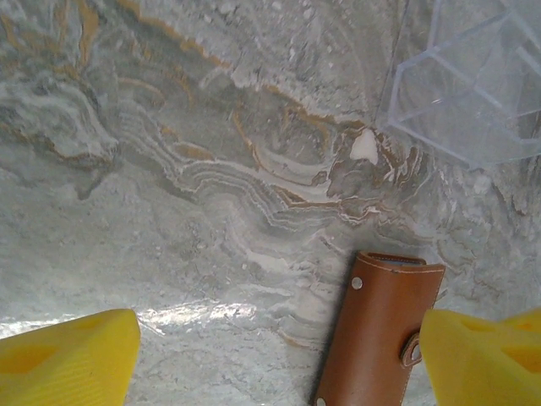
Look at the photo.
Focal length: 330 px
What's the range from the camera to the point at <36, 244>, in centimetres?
10.9 centimetres
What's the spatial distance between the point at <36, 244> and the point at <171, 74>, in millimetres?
74 millimetres
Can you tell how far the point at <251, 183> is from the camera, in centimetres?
14.6 centimetres
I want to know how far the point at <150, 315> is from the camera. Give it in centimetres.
13.5 centimetres
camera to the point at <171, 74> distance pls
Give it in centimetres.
11.9 centimetres
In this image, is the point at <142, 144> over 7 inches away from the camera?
no
